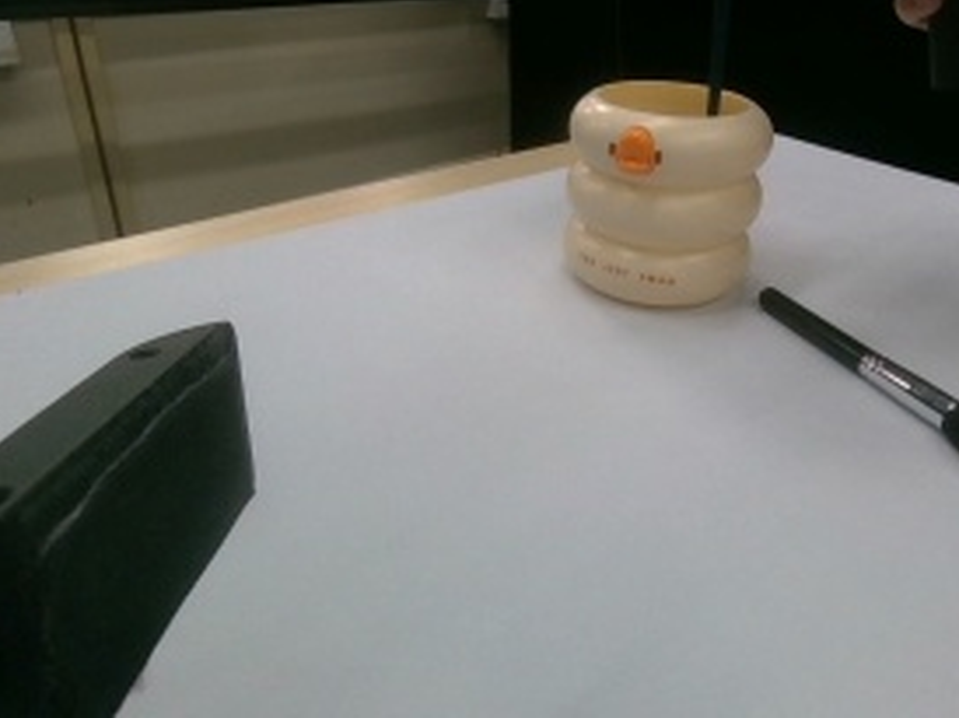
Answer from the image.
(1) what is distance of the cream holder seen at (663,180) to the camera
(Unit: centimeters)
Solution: Estimated at 35.6 centimetres.
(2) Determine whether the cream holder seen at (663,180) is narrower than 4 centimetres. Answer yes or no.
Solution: no
